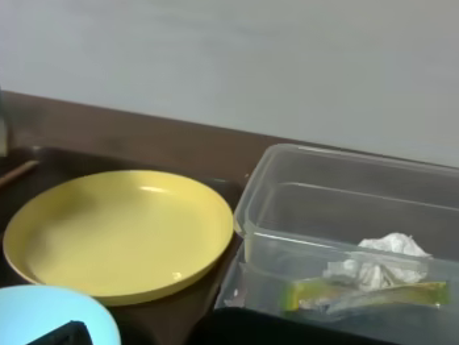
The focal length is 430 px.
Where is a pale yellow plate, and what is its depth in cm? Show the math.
Location: (119, 236)
Endpoints: (4, 238), (229, 238)
Size in the image = 229 − 4 = 225 px
Actual size ≈ 17.9 cm
Distance from the camera = focal length × actual size ÷ size in the image = 430 × 17.9 ÷ 225 = 34.2 cm
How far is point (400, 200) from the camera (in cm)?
35.7
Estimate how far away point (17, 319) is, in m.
0.252
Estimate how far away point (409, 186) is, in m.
0.350
